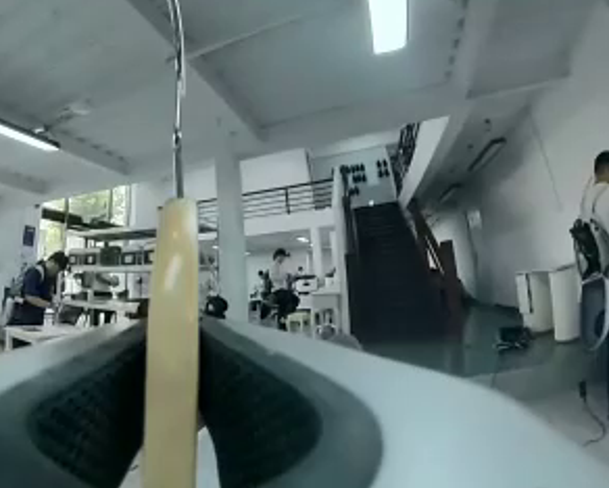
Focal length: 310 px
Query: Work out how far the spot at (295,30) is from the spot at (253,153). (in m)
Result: The segment joining the spot at (295,30) and the spot at (253,153) has a length of 1.6 m.
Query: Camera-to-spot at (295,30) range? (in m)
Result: The picture puts the spot at (295,30) at a depth of 1.9 m.
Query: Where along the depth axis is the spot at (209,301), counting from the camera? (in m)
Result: The z-distance from the camera to the spot at (209,301) is 2.9 m.
